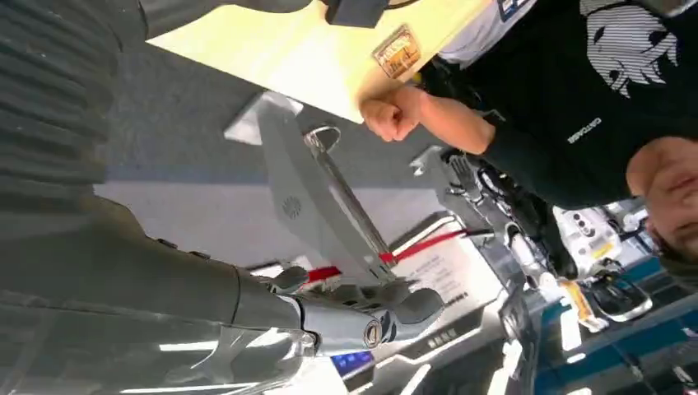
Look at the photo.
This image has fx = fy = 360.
(1) which of the point at (273,39) and the point at (214,20) does the camera see from farther away
Format: JSON
Solution: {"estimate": "point at (273,39)"}
(2) Of the two, the point at (115,173) and the point at (337,20), which one is farther back? Format: JSON
Solution: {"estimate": "point at (115,173)"}
(3) If I'm looking through this camera, how far away is the point at (242,34)? In meters, please. Format: JSON
Solution: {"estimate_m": 0.355}
(4) Guess how far the point at (351,20) is from the lens. In meters, please. Format: JSON
Solution: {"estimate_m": 0.396}
(5) Give the 3D distance separating the point at (273,39) and the point at (242,34). In meters, please. Format: JSON
Solution: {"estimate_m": 0.037}
